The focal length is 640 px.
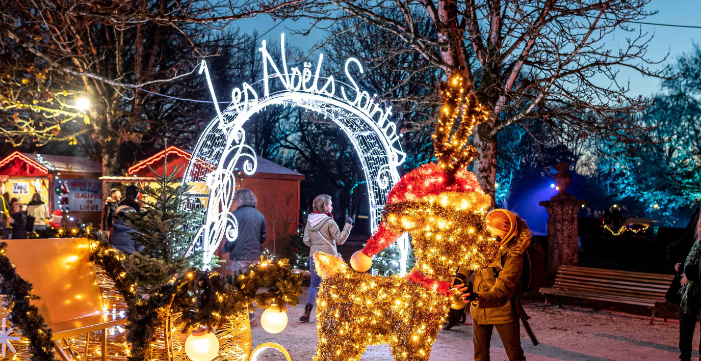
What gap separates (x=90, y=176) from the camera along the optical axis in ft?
71.1

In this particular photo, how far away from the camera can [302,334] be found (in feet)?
27.6

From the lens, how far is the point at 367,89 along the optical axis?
972 inches

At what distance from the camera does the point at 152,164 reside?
1757cm

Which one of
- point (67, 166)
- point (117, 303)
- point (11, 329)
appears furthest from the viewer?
point (67, 166)

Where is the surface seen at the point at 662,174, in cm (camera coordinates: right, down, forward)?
(1583, -26, 3224)

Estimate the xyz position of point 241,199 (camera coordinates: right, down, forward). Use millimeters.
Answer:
(-1509, 281, 8955)

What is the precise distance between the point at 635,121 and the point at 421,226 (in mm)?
8376

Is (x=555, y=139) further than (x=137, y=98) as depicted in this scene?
No

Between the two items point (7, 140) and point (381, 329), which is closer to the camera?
point (381, 329)

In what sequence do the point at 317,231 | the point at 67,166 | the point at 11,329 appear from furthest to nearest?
the point at 67,166 > the point at 317,231 > the point at 11,329

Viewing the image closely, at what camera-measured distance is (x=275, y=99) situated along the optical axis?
32.7 feet

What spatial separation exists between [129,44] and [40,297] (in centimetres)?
1764

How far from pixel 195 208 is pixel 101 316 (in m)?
4.27

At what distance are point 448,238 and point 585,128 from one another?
7252mm

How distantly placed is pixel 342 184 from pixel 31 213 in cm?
1755

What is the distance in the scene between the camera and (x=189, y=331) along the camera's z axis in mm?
4760

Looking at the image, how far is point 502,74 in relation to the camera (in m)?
10.8

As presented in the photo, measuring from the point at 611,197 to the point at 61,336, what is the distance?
140 feet

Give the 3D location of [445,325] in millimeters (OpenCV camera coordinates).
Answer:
(1399, 2122, 9214)

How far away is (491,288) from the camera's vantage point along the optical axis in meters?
4.73

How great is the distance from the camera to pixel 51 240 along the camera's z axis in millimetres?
5420

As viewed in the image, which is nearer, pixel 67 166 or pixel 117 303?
pixel 117 303
